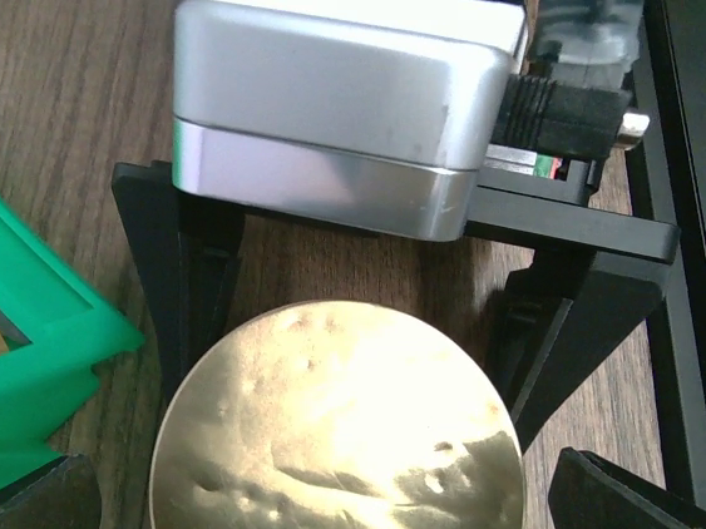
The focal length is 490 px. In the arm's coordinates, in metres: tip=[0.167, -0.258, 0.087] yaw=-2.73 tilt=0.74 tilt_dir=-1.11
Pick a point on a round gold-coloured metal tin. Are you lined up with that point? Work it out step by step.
Round gold-coloured metal tin: at (337, 456)
Spot straight below the gripper: (328, 481)
Offset right in the image: about 0.002 m
Offset up in the image: about 0.005 m
Image right, in the arm's axes = (cos(yaw), sin(yaw)) = (cos(-2.73), sin(-2.73)) = (-0.916, -0.400)
Image up, in the arm's axes = (-sin(yaw), cos(yaw)) = (0.400, -0.916)
Move = offset right * image right + offset up * image up = 0.002 * (-0.916, -0.400) + 0.005 * (0.400, -0.916) = (0.000, -0.005) m
Goal = tip + move = (0.167, -0.258) + (0.000, -0.005) = (0.167, -0.263) m
Distance to move = sqrt(0.000^2 + (-0.005)^2) = 0.005 m
Lined up (within 0.02 m)? 0.005 < 0.02, so yes
